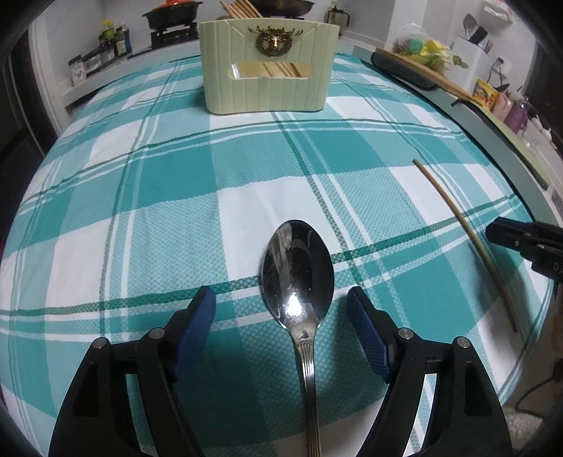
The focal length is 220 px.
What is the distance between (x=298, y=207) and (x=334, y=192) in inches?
1.42

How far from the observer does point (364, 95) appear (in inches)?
12.29

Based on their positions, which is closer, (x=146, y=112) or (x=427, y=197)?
(x=427, y=197)

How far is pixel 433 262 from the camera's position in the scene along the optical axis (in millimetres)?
142

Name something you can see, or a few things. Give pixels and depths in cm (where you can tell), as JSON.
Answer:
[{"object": "cream utensil holder", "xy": [266, 66], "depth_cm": 19.2}, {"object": "teal checked cloth", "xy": [175, 175], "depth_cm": 17.4}, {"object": "steel spoon", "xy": [299, 270], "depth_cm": 12.1}, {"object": "chopstick", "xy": [474, 238]}]

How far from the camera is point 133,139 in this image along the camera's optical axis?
8.21 inches

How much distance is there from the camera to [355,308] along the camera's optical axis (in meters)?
0.10

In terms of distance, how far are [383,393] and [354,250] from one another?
0.10 meters

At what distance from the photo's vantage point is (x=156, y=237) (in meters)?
0.14

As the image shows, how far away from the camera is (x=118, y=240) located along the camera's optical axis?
0.14m

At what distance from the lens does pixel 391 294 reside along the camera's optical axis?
0.13 metres

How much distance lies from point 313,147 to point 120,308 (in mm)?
217

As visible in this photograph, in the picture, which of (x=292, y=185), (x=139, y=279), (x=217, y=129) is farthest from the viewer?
(x=217, y=129)

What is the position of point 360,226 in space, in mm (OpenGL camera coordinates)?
(60, 5, -156)

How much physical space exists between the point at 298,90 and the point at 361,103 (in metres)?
0.13

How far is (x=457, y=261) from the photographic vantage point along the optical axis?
0.14 metres

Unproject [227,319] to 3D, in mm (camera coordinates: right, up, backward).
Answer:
(-30, -49, -115)

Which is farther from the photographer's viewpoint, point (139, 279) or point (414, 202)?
point (414, 202)
